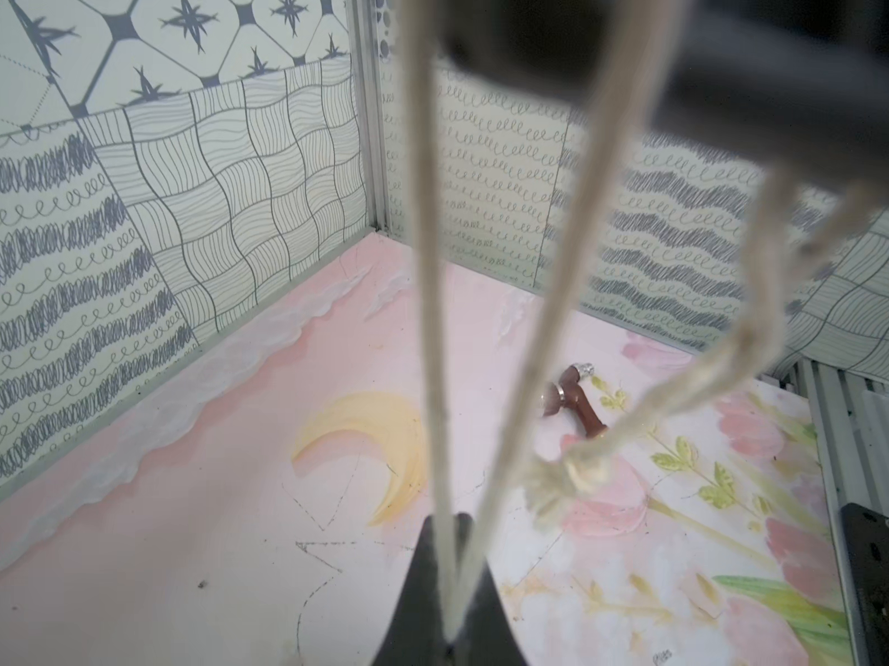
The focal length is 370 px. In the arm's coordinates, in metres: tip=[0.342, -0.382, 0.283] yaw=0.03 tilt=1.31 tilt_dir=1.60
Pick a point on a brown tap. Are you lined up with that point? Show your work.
Brown tap: pixel (564, 394)
Going straight down, the gripper lands at: (448, 535)
Gap right in the picture ≈ 0.133 m
Gap up in the picture ≈ 0.236 m
Picture right, in the arm's axes = (cos(yaw), sin(yaw)) = (cos(0.03), sin(0.03)) = (1.000, 0.030)
Picture up, in the arm's axes = (-sin(yaw), cos(yaw)) = (-0.030, 1.000)
Move = gap right × picture right + gap up × picture up = 0.133 × (1.000, 0.030) + 0.236 × (-0.030, 1.000) = (0.126, 0.240) m
Target = tip + move = (0.342, -0.382) + (0.126, 0.240) = (0.468, -0.142) m
Distance to move = √(0.126² + 0.240²) = 0.271 m
Lined up (within 0.02 m)? 0.271 ≥ 0.02, so no
